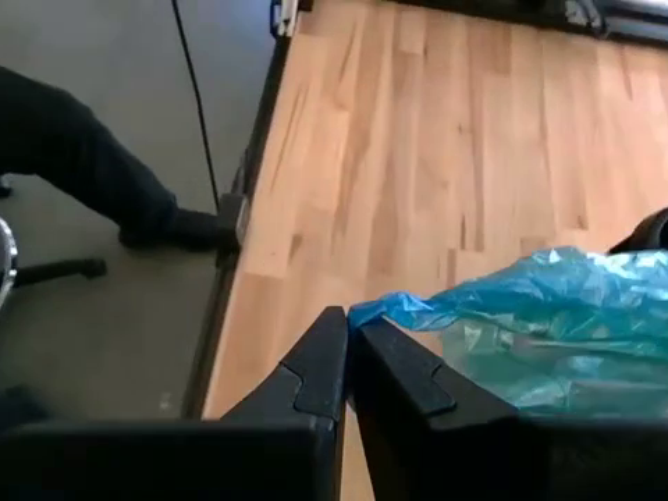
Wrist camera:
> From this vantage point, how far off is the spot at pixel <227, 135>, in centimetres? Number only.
143.8
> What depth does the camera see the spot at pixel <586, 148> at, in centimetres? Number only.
60.9
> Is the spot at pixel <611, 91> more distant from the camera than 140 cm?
No.
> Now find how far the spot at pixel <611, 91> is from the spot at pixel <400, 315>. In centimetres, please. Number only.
70.7
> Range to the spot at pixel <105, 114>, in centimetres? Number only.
143.3
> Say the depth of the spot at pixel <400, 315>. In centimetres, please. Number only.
11.1
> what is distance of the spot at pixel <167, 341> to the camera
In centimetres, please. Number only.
117.6
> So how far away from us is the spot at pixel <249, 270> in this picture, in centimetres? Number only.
48.3
